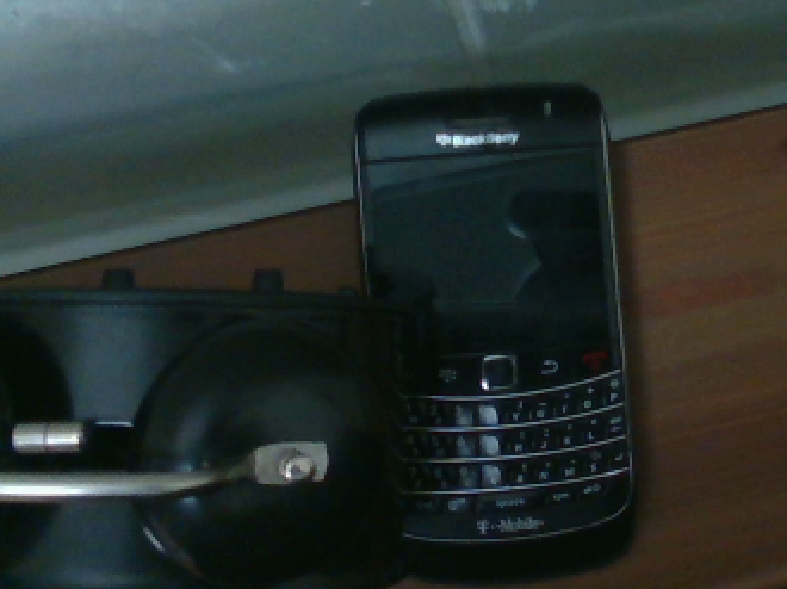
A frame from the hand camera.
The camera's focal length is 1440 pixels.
* **the black keypad phone physical width (cm):** 4.7
* **the black keypad phone real-world length (cm):** 10.4
* **the black keypad phone camera depth (cm):** 33.3
